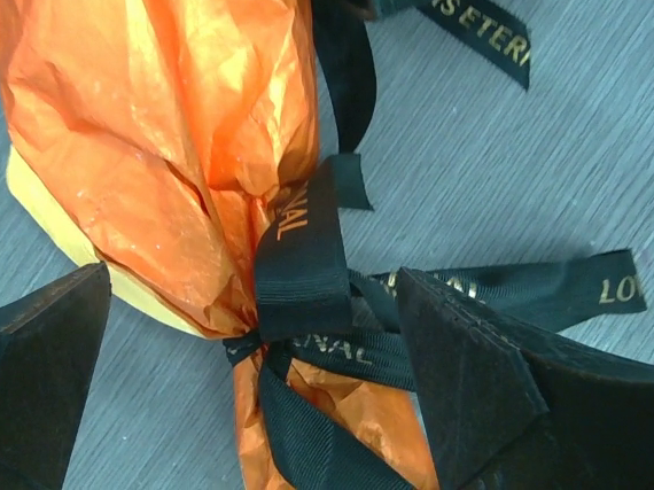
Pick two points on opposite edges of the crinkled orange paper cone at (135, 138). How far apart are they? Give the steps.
Physical size ≈ 10.6 cm
Edge pixels: (12, 138), (317, 138)
Apparent size = 317 - 12 = 305 px
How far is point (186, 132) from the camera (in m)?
0.152
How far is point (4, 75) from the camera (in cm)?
16.6
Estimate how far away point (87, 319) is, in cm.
13.0
